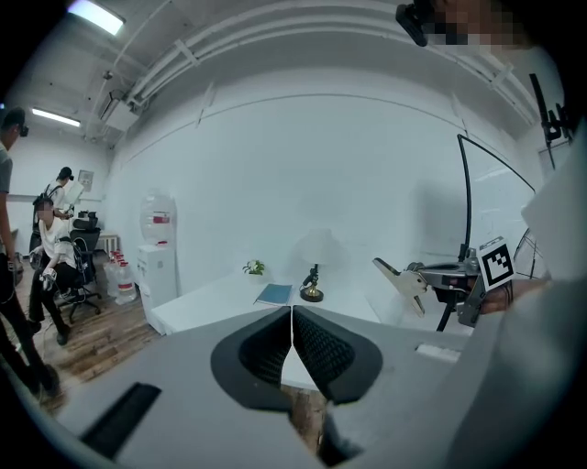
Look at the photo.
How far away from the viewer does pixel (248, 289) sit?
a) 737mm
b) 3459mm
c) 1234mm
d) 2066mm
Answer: a) 737mm
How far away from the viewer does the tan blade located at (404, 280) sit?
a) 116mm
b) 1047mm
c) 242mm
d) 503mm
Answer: c) 242mm
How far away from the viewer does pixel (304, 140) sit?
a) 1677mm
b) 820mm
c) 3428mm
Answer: b) 820mm
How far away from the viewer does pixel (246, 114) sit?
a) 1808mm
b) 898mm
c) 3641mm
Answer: b) 898mm
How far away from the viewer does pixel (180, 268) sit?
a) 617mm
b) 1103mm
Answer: b) 1103mm
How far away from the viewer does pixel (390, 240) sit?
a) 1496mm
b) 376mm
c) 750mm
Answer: c) 750mm
